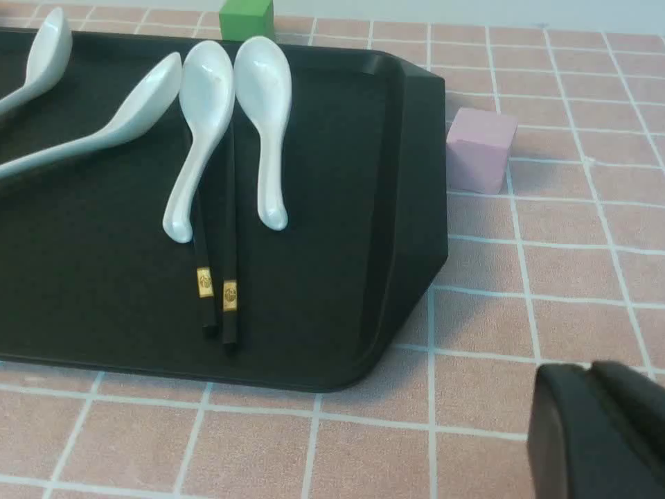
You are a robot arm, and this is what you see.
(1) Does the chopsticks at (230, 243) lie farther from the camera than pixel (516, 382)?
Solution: yes
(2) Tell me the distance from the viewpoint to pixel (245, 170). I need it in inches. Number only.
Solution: 15.2
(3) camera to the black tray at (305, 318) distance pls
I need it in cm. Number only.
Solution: 30.1
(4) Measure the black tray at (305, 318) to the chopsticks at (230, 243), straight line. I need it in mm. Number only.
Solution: 65
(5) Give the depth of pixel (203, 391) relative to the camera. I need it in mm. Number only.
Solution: 273
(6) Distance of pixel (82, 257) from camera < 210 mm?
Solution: no
